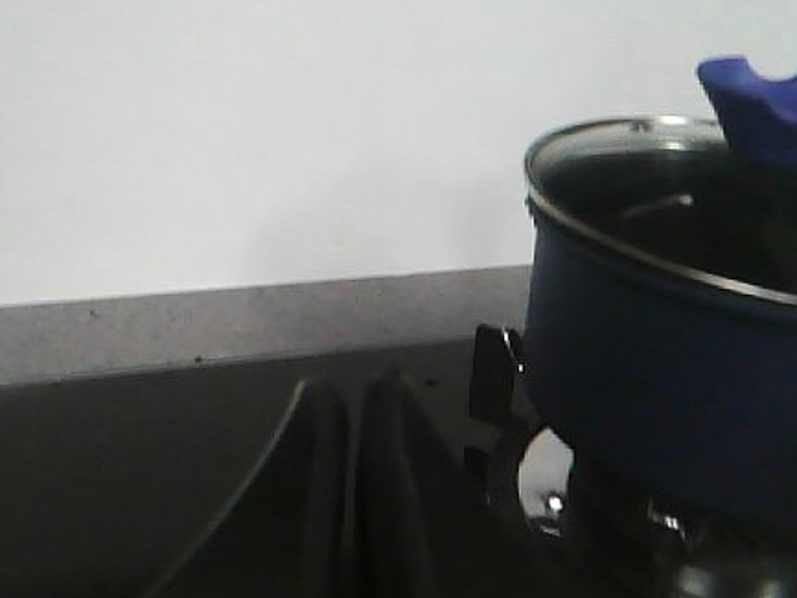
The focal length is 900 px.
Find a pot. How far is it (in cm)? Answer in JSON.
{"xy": [733, 341], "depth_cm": 26.3}
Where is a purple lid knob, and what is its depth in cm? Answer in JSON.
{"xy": [779, 122], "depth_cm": 29.3}
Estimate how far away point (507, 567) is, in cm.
7.4
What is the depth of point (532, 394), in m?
0.345
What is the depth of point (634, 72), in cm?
60.4
